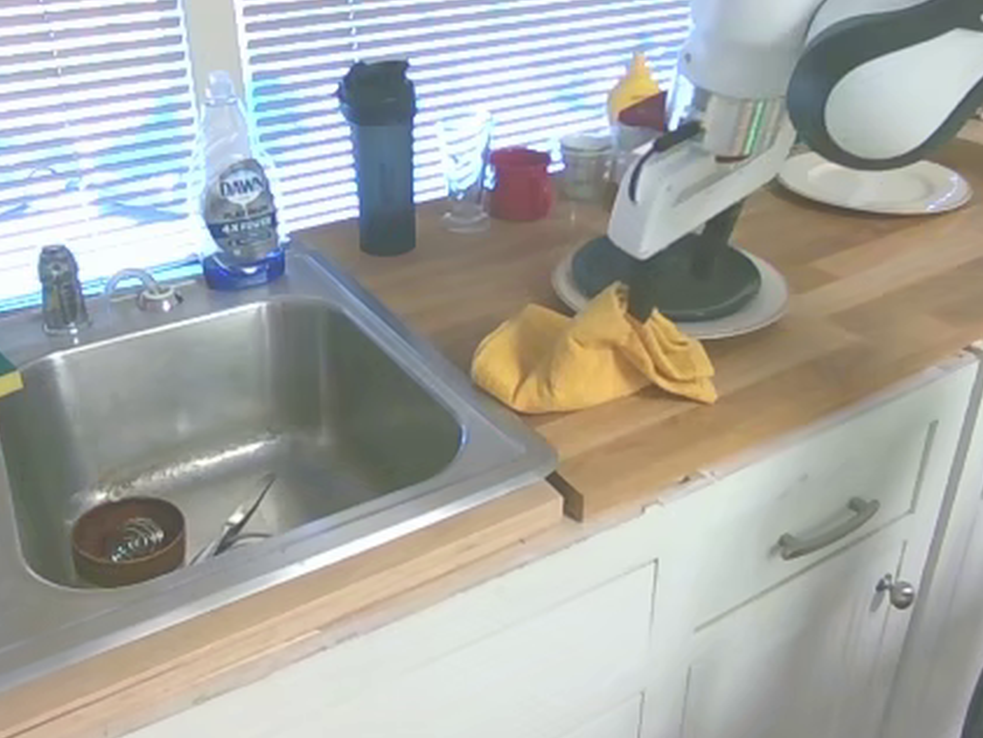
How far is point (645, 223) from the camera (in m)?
0.685
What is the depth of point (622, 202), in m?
0.695
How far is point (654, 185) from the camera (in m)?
0.672
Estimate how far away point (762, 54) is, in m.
0.635
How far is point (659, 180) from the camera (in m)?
0.670
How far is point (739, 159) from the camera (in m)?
0.704
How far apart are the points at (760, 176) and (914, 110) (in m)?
0.247
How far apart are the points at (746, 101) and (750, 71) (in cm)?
2.2
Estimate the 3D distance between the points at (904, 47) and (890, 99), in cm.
2.9
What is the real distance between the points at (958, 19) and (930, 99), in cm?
4.5
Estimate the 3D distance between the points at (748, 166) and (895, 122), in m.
0.215
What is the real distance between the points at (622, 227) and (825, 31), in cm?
20.2
